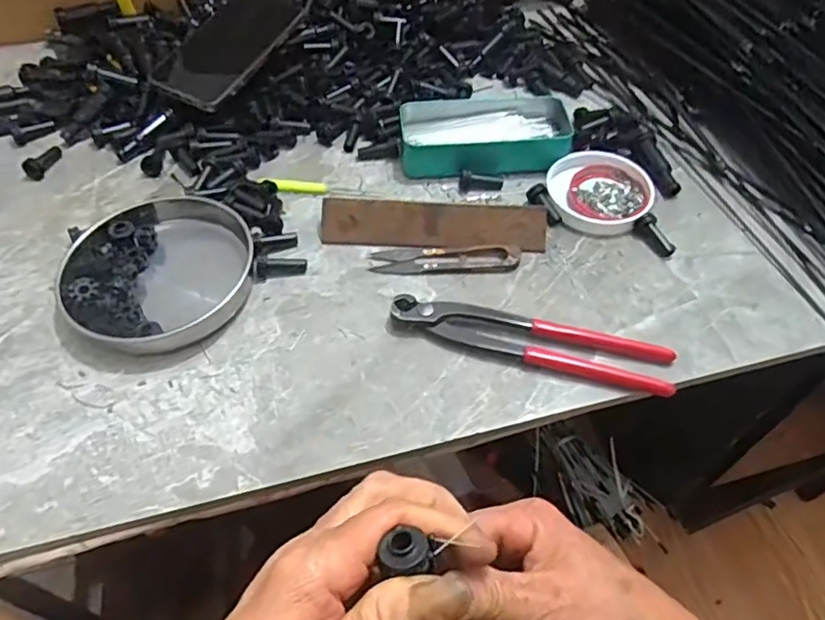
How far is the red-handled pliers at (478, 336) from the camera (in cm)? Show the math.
Opposite edges: (392, 300), (670, 363)
True span parallel to the image plane ≈ 20.0 cm
Span in pixels = √((670 - 392)² + (363 - 300)²) = 285 px
Focal length ≈ 600 px
Depth = focal length × true span / span in pixels = 600 × 20.0 / 285 = 42.1 cm
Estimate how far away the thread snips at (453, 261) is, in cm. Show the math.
Opposite edges: (370, 260), (521, 256)
True span parallel to the image plane ≈ 11.9 cm
Span in pixels = √((521 - 370)² + (260 - 256)²) = 151 px
Depth = focal length × true span / span in pixels = 600 × 11.9 / 151 = 47.3 cm
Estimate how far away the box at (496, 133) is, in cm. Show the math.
Opposite edges: (401, 141), (573, 133)
True span parallel to the image plane ≈ 15.8 cm
Span in pixels = √((573 - 401)² + (141 - 133)²) = 172 px
Depth = focal length × true span / span in pixels = 600 × 15.8 / 172 = 55.1 cm
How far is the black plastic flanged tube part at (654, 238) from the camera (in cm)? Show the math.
Opposite edges: (638, 218), (673, 253)
True span parallel to the image plane ≈ 4.0 cm
Span in pixels = √((673 - 638)² + (253 - 218)²) = 49 px
Depth = focal length × true span / span in pixels = 600 × 4.0 / 49 = 49.0 cm
